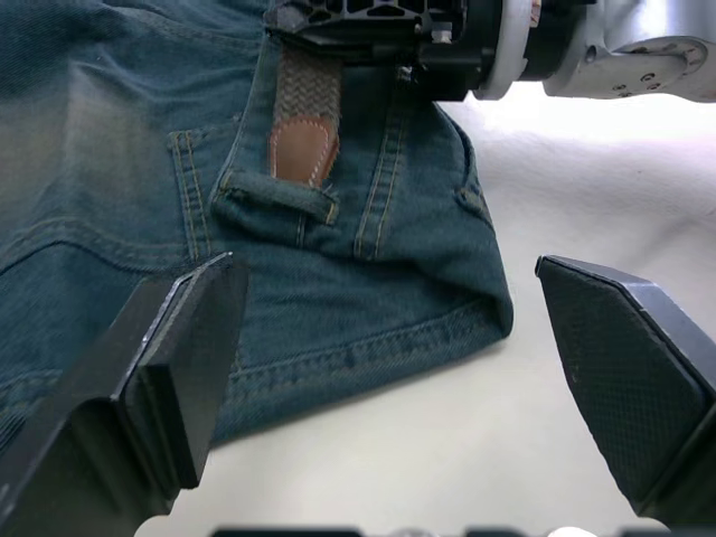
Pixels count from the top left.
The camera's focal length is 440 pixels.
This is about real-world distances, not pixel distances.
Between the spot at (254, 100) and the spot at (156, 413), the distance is 18.6 centimetres.
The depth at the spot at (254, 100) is 21.6 centimetres.
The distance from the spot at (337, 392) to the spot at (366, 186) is 8.8 centimetres.
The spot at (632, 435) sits 7.0 centimetres from the camera.
